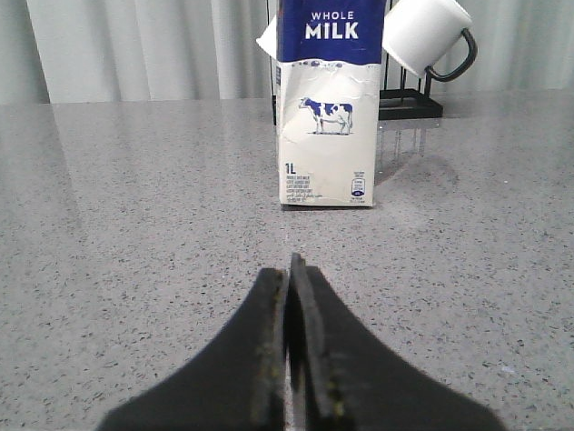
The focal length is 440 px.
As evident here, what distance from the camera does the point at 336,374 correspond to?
70 millimetres

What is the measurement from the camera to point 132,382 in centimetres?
20.8

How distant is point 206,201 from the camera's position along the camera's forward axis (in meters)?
0.384

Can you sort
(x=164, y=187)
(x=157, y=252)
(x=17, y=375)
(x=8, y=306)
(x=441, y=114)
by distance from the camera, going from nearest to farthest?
(x=17, y=375), (x=8, y=306), (x=157, y=252), (x=164, y=187), (x=441, y=114)

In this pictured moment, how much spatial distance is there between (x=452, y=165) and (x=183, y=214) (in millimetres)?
264

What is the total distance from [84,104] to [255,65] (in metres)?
0.300

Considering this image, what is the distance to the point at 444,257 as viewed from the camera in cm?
28.9

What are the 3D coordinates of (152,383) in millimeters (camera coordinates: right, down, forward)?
(-61, 76, 206)

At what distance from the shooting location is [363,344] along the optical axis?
0.263ft

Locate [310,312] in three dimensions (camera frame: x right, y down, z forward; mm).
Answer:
(5, 20, 93)

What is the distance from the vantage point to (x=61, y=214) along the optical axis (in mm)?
370

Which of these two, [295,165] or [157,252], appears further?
[295,165]

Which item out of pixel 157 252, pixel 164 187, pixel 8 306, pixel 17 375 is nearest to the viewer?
pixel 17 375

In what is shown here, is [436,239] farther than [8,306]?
Yes

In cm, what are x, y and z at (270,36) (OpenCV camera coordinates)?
(-2.0, -21.8, 53.6)

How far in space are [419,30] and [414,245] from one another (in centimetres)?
33.1

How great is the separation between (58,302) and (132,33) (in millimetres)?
580

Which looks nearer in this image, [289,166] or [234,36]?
[289,166]

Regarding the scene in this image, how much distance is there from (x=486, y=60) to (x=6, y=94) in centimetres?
82.2

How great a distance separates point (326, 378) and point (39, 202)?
0.396 m

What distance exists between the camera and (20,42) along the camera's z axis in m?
0.731

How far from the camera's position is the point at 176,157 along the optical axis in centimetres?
49.2

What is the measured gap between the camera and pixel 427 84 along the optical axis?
2.066 ft
